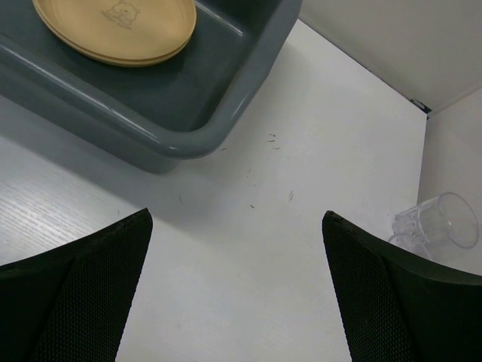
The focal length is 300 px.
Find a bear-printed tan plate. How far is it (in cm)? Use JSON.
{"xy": [129, 33], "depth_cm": 39.3}
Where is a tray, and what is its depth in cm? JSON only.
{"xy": [161, 115], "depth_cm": 38.6}
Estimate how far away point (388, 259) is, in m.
0.09
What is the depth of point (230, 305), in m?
0.34
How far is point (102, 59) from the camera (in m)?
0.36
